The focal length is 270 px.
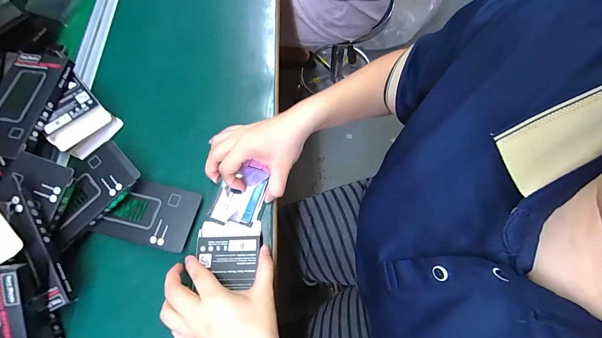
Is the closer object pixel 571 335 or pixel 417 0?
pixel 571 335

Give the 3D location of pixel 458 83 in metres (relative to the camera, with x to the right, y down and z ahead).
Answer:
(0.131, -0.071, 0.225)

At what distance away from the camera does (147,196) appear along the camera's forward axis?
354mm

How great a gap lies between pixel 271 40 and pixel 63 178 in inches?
13.81

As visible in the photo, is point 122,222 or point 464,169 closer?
point 464,169

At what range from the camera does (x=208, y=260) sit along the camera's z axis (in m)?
0.326

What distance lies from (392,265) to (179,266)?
0.237m

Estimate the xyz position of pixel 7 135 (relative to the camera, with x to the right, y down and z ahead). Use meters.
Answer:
(-0.371, -0.042, 0.343)

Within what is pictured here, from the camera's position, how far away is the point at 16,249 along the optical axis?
275mm

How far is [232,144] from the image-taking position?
33.2 cm

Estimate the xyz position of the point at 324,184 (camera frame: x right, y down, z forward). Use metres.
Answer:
(0.097, 0.062, 1.099)

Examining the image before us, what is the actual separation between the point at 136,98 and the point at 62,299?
0.947 ft

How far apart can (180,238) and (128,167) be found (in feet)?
0.374

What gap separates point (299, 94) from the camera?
1179 millimetres

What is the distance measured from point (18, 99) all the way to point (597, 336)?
59.5 cm

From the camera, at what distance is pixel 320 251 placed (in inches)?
19.91

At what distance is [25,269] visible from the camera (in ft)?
0.858

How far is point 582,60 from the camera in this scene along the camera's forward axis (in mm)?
158

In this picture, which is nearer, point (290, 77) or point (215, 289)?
point (215, 289)

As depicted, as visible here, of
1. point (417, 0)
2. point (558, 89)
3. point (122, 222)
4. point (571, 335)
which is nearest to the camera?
point (571, 335)

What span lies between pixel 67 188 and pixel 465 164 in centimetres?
42.0

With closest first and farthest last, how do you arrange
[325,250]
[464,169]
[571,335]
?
[571,335]
[464,169]
[325,250]

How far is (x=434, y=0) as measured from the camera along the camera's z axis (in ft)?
3.843
